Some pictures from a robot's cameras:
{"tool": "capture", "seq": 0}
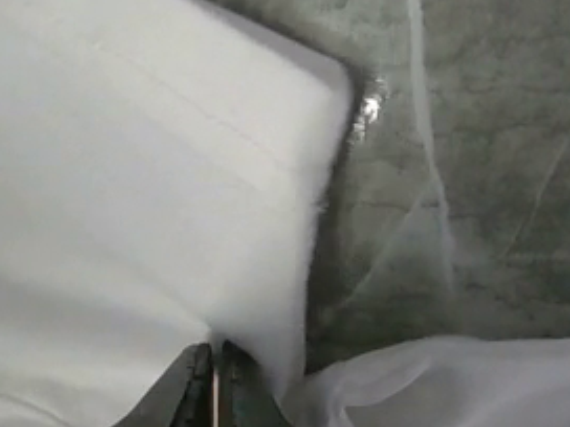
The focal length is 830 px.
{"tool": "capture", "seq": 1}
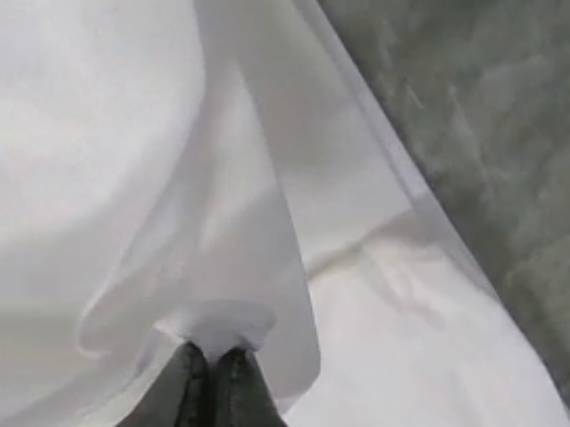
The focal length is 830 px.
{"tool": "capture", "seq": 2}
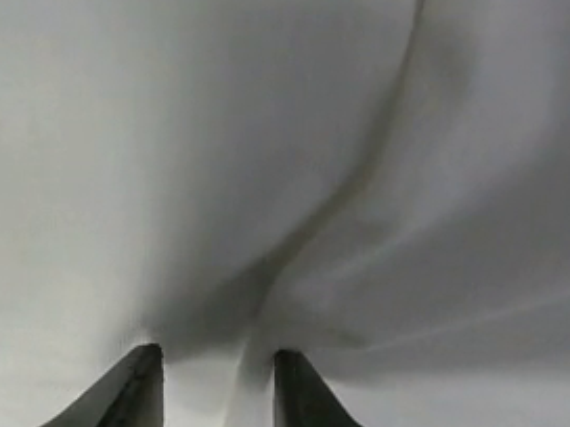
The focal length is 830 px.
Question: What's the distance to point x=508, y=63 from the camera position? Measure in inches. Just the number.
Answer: 4.0

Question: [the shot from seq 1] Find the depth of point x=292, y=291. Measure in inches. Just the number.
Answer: 7.8

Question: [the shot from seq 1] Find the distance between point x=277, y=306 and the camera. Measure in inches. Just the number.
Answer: 7.9

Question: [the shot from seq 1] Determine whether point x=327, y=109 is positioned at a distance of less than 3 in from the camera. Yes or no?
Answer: no

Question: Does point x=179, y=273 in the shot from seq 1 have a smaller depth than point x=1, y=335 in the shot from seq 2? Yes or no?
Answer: no

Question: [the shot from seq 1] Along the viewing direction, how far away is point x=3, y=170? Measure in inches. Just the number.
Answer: 7.0

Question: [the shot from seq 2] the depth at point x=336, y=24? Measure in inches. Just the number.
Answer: 4.0

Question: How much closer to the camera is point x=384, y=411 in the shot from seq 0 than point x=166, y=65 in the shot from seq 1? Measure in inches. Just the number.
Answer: 1.3

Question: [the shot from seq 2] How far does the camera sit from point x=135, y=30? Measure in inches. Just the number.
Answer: 4.0

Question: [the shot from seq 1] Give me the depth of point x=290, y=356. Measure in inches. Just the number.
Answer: 8.3

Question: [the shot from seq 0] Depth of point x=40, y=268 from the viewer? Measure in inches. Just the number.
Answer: 6.2

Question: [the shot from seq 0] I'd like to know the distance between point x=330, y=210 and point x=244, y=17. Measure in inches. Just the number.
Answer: 1.2

